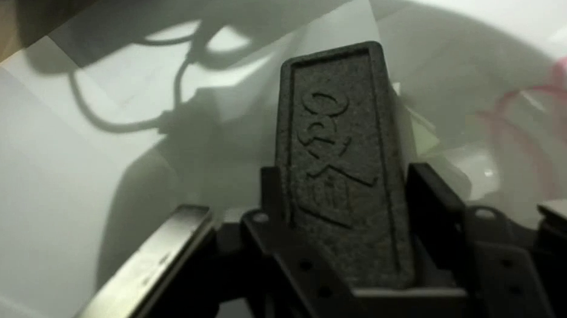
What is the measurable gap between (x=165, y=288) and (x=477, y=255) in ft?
0.228

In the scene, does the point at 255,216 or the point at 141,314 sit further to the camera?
the point at 255,216

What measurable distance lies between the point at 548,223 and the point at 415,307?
0.177 ft

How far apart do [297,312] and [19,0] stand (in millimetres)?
1060

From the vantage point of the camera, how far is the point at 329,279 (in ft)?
0.305

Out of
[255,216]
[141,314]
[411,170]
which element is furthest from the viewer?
[411,170]

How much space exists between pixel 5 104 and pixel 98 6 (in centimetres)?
19.4

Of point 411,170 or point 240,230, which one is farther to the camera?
point 411,170

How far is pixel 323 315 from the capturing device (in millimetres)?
81

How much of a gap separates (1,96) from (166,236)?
2.109 ft

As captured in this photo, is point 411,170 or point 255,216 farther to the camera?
point 411,170

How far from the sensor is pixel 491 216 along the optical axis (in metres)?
0.127

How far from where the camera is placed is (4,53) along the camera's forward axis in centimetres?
67.2

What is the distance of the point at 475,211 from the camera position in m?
0.130

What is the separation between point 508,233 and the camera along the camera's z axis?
0.391ft

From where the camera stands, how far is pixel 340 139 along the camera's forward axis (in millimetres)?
189

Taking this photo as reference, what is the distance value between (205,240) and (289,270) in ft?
0.096

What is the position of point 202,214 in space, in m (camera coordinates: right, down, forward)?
(-0.022, 0.015, 0.121)

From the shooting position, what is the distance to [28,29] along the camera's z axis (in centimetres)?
69.9

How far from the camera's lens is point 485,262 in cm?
9.9

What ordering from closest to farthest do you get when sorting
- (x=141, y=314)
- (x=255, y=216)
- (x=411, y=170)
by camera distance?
(x=141, y=314)
(x=255, y=216)
(x=411, y=170)

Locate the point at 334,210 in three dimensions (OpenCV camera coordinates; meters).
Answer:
(0.019, 0.019, 0.169)

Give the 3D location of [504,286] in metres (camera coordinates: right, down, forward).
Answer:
(0.045, 0.026, 0.092)
